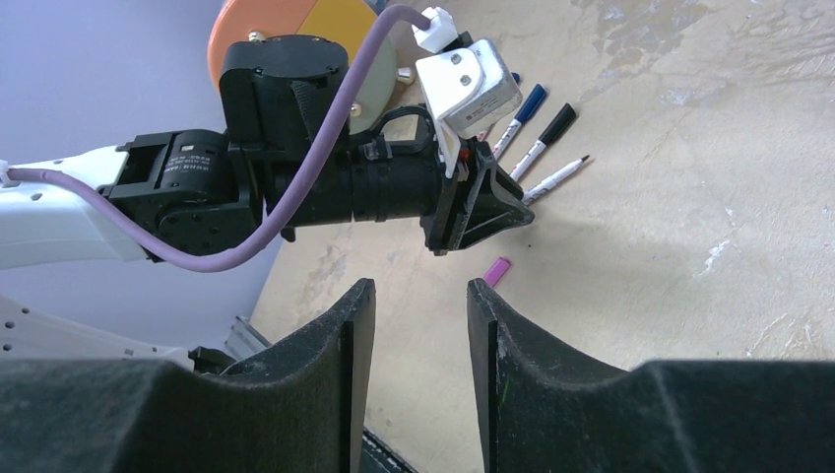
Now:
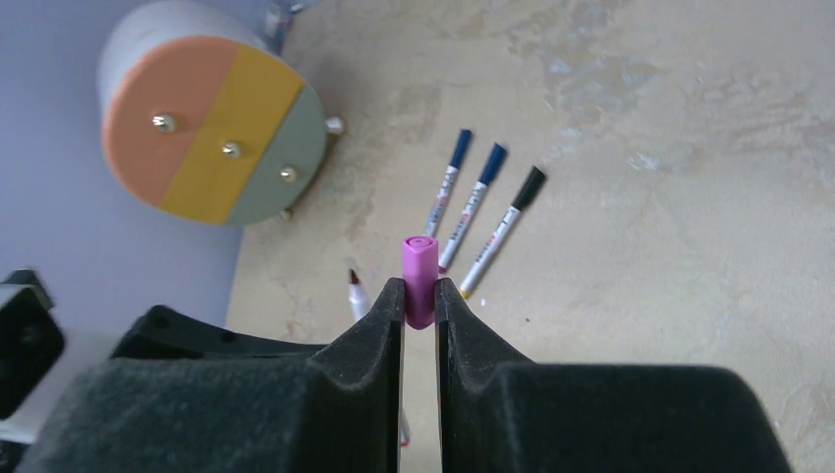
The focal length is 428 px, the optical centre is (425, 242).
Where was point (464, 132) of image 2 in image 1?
[512, 75]
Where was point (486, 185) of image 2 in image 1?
[522, 123]
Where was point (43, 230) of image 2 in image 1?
[156, 128]
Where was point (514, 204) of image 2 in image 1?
[541, 138]
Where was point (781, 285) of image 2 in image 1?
[787, 215]
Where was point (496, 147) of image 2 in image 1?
[538, 88]
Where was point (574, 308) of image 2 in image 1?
[574, 235]
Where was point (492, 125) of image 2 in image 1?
[540, 71]
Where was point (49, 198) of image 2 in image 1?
[165, 103]
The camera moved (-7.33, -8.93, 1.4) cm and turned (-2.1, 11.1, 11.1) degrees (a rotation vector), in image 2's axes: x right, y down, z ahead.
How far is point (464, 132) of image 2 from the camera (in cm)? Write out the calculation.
In image 1: (512, 75)
Lens distortion: small
With the camera's turn undone = (512, 75) rotated by (2.1, -11.1, -11.1) degrees = (394, 53)
Disparity in y = 53 - 132 = -79 px
Pixels from centre = 53 - 242 = -189 px
Depth = (focal length × move down - pixels from centre × move ahead) / disparity = (428 × (-8.93) - (-189) × 1.4) / (-79) = (-3822.04 - (-264.6)) / (-79) = -3557.44 / (-79) = 45.0 cm
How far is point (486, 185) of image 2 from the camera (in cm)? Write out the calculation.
In image 1: (522, 123)
Lens distortion: small
With the camera's turn undone = (522, 123) rotated by (2.1, -11.1, -11.1) degrees = (413, 100)
Disparity in y = 100 - 185 = -85 px
Pixels from centre = 100 - 242 = -142 px
Depth = (focal length × move down - pixels from centre × move ahead) / disparity = (428 × (-8.93) - (-142) × 1.4) / (-85) = (-3822.04 - (-198.8)) / (-85) = -3623.24 / (-85) = 42.6 cm
